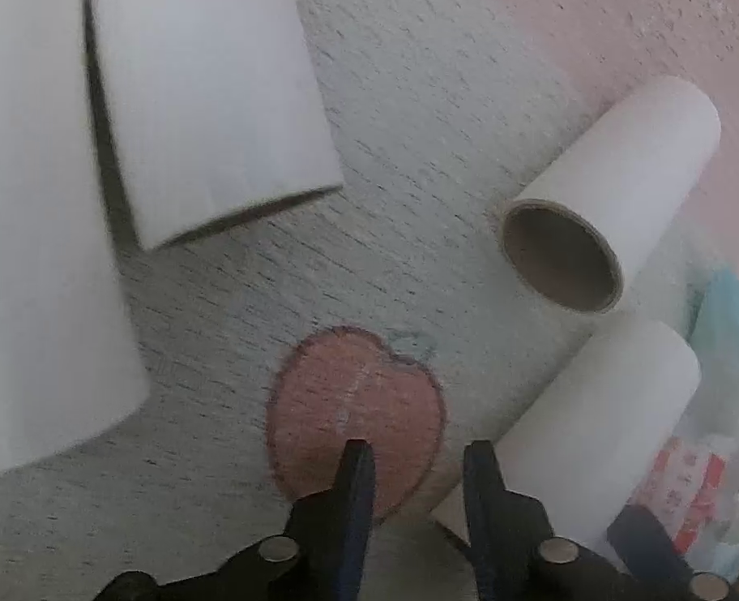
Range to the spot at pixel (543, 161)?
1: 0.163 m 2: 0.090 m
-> 1
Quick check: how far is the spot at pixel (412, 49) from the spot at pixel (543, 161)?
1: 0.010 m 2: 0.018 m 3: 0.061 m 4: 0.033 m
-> 3
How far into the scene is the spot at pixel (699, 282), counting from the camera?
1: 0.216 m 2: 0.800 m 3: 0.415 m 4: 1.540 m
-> 1
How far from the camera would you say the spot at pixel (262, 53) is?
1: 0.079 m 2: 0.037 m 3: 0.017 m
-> 1
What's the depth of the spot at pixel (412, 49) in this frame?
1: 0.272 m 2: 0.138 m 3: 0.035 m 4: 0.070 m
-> 2
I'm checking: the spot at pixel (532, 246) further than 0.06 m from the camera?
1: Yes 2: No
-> 1
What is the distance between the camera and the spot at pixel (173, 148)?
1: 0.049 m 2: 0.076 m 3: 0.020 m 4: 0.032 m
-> 2
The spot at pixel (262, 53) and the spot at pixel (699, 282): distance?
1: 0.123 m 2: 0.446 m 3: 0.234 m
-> 3
